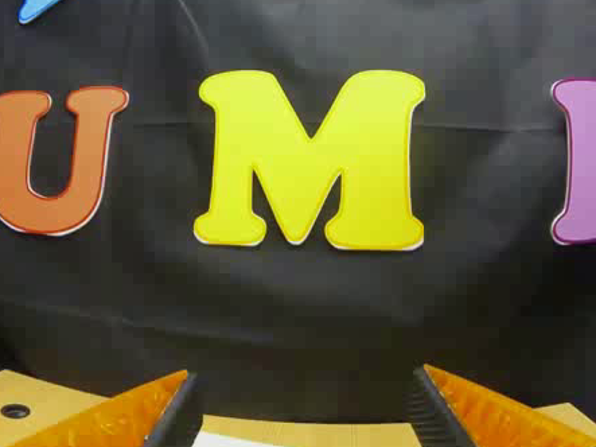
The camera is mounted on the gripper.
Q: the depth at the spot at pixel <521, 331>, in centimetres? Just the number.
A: 60.4
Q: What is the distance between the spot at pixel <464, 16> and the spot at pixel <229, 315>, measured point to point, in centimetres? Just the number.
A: 65.8
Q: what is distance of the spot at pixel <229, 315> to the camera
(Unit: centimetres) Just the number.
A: 61.8
